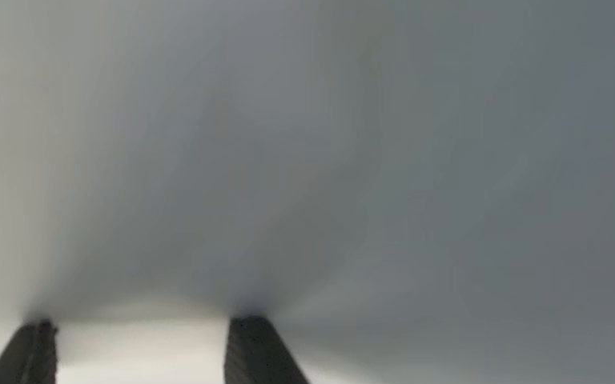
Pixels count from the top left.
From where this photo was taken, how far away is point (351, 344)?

11.4 cm

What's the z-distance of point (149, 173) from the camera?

8.1 cm

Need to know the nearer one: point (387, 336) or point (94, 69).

Point (94, 69)

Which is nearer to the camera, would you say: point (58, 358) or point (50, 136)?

Point (50, 136)

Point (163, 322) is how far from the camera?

10.1 cm

